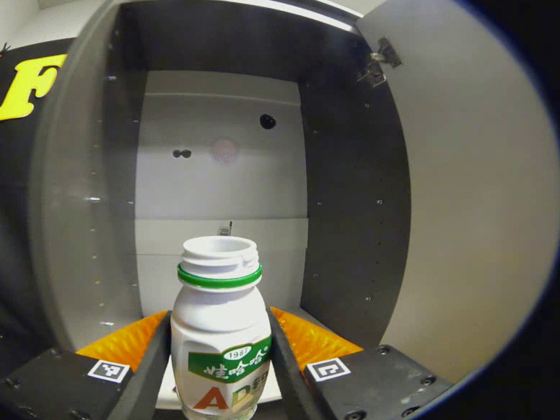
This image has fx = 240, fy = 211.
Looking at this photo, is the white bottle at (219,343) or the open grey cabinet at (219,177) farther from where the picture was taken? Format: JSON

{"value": "open grey cabinet"}

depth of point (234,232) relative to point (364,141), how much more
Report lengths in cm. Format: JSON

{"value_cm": 10.9}

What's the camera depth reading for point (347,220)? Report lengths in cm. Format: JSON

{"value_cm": 38.0}

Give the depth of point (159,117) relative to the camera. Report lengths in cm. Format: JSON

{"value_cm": 38.2}

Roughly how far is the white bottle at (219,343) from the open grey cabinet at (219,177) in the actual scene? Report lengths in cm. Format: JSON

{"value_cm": 38.3}

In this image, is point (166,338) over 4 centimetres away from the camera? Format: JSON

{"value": true}

